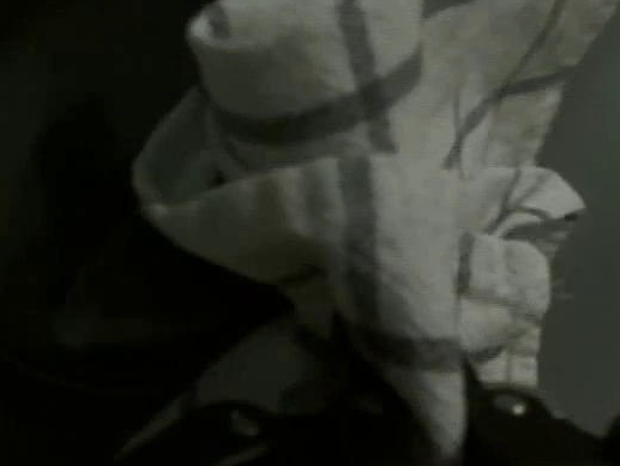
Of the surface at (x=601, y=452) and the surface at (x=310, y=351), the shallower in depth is the surface at (x=601, y=452).
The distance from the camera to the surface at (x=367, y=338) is 13.3 cm.
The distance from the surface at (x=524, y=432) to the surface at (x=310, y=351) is 4.5 cm.
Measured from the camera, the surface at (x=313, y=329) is 15.6 cm away.
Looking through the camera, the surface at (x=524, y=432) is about 12.3 cm away.
